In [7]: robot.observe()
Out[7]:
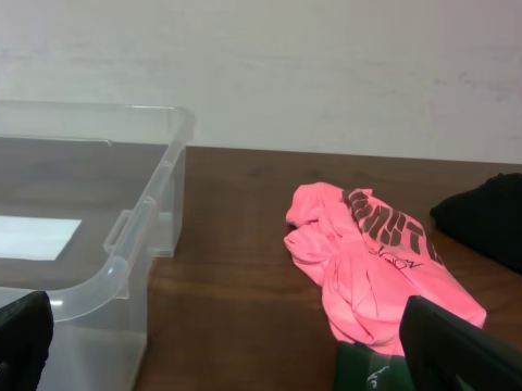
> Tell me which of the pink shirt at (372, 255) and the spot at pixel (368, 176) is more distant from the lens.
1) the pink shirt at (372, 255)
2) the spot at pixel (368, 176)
2
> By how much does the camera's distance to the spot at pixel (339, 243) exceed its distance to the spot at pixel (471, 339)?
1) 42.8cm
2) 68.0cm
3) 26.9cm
3
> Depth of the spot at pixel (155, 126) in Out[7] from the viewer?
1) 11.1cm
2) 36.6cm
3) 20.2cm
2
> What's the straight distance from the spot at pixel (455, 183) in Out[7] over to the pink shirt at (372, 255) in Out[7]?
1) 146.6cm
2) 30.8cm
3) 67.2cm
2
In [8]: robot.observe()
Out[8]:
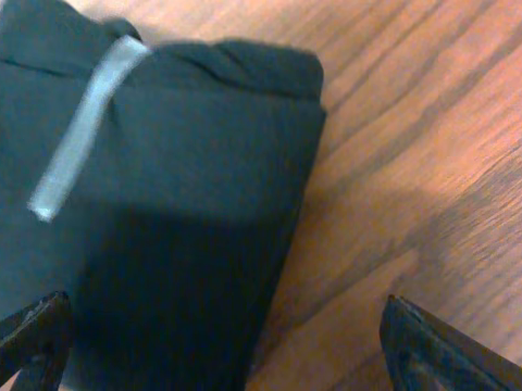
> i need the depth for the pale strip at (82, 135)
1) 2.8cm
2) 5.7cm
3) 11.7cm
3
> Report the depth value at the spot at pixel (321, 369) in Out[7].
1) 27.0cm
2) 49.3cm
1
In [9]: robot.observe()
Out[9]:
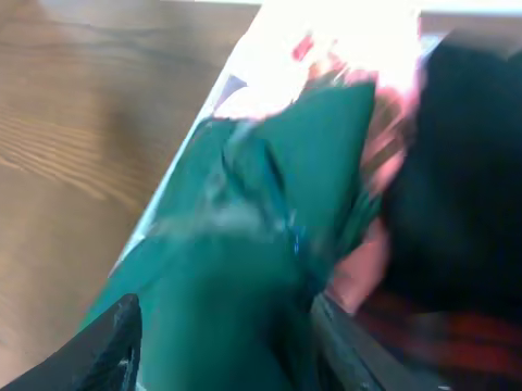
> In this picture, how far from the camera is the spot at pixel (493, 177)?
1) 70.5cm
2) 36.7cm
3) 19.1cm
3
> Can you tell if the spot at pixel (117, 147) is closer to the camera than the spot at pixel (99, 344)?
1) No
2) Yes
1
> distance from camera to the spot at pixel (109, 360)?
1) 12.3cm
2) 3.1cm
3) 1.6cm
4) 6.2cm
4
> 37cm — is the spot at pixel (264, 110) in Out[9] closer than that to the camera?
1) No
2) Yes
2
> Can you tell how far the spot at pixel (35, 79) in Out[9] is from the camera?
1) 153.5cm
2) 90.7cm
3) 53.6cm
3
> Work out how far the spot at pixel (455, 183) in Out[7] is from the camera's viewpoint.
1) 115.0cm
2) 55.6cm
2
